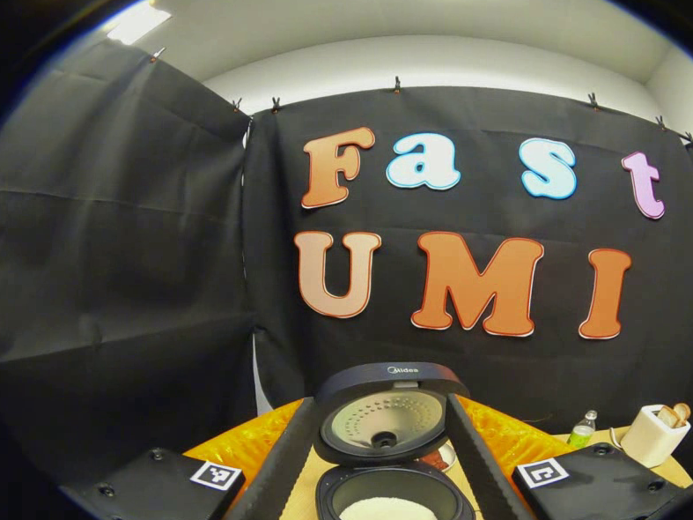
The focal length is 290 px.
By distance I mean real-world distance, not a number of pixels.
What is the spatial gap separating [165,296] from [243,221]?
483mm

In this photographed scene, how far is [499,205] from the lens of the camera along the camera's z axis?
2.239 ft

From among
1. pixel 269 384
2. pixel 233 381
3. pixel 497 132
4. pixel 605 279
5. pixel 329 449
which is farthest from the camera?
pixel 269 384

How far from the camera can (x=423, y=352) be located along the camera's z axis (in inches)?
29.21

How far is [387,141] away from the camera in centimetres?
85.5

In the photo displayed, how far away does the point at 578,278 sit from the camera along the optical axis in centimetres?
56.0

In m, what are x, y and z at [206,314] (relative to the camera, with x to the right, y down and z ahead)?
(-0.474, 0.194, 0.846)

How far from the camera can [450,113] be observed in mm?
771

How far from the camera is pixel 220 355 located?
866 millimetres

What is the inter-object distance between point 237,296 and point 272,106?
99.5 centimetres

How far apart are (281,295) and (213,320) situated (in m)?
0.280

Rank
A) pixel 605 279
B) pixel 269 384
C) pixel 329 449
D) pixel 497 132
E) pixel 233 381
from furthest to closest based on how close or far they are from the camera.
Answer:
pixel 269 384 > pixel 233 381 > pixel 497 132 > pixel 605 279 > pixel 329 449

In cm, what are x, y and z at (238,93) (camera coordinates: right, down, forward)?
(-61.3, -102.9, 120.2)

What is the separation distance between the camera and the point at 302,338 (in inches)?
39.05

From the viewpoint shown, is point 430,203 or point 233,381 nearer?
point 430,203

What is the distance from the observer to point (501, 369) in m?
0.628

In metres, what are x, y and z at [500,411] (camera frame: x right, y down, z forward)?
(0.431, 0.485, 0.604)

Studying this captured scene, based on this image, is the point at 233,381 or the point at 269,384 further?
the point at 269,384

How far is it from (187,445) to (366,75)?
1717mm

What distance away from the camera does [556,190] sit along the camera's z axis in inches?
23.96

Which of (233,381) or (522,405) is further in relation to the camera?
(233,381)

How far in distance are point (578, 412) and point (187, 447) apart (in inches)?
48.48

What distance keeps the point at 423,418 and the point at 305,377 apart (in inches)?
31.57
